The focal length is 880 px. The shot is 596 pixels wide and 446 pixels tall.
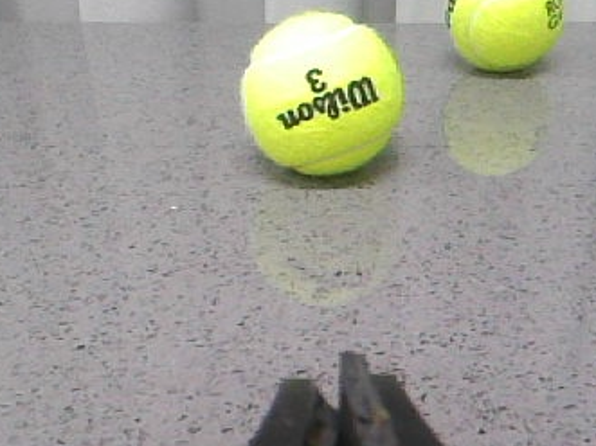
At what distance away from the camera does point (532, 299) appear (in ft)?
0.93

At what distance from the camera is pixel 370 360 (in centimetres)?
25.9

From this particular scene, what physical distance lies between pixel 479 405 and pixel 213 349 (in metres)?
0.08

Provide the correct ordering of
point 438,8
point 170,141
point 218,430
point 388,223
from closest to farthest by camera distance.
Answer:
point 218,430 < point 388,223 < point 170,141 < point 438,8

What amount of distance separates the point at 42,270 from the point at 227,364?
95 mm

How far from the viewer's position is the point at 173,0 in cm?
65.2

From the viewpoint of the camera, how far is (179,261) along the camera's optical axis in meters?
0.32

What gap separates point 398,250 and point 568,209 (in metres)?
0.07

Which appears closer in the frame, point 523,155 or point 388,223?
point 388,223

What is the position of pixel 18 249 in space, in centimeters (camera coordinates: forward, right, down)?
(33.6, -10.4, 1.0)

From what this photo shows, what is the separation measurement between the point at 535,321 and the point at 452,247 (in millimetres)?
56

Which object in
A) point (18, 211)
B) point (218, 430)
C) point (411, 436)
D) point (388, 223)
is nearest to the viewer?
point (411, 436)

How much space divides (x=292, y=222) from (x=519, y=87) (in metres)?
0.21

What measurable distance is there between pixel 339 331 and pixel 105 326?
0.244ft

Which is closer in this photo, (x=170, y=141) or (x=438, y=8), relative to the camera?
(x=170, y=141)

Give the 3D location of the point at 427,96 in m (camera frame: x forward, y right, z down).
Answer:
(0.484, 0.071, -0.070)

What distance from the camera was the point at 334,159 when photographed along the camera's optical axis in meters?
0.36

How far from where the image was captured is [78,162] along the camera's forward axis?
0.41 meters

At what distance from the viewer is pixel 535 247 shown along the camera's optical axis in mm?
318

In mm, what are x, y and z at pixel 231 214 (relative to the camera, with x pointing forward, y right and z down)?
(353, -27, -3)

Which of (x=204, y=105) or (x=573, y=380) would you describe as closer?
(x=573, y=380)

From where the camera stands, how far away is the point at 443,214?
34.5 cm

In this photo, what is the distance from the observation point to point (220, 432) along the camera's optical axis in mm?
232
